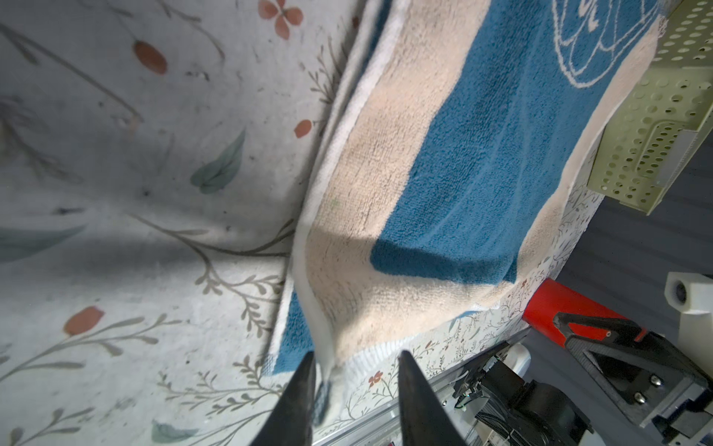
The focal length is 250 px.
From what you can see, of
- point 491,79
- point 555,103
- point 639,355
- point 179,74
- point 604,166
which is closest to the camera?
point 179,74

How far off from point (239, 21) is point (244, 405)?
0.18 meters

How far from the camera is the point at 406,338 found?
152 millimetres

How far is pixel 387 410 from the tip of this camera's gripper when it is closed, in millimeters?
256

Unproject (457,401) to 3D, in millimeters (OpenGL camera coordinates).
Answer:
(201, -331, -497)

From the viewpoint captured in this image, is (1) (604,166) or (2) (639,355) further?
(1) (604,166)

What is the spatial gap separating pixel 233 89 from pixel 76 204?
0.185ft

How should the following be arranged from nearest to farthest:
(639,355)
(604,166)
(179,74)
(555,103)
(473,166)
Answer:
1. (179,74)
2. (473,166)
3. (555,103)
4. (639,355)
5. (604,166)

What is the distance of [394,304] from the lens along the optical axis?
13.9 centimetres

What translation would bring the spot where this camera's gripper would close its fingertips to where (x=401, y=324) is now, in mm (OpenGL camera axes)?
(27, -4, -50)

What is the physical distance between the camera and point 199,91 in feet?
0.26

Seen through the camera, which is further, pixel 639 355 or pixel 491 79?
pixel 639 355

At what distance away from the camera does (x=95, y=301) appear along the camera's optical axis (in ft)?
0.28

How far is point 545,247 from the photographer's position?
361mm

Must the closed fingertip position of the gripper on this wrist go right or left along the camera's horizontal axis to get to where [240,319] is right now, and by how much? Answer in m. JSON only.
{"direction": "left", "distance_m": 0.057}

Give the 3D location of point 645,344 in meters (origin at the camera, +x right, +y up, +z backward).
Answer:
(0.307, -0.121, -0.265)

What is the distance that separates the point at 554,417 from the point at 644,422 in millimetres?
198

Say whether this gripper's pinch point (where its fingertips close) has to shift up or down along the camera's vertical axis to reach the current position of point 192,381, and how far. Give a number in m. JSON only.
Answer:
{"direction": "down", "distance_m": 0.021}

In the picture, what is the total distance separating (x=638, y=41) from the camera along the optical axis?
237mm

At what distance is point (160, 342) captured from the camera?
0.342ft

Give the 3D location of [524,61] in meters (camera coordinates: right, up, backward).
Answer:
(0.097, 0.087, -0.143)

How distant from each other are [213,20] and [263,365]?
0.15m

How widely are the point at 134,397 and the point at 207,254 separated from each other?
0.07 metres

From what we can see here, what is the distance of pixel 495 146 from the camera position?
0.523 feet

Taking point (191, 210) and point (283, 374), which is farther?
point (283, 374)

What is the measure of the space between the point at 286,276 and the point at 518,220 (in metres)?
0.24

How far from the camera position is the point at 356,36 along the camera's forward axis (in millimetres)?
100
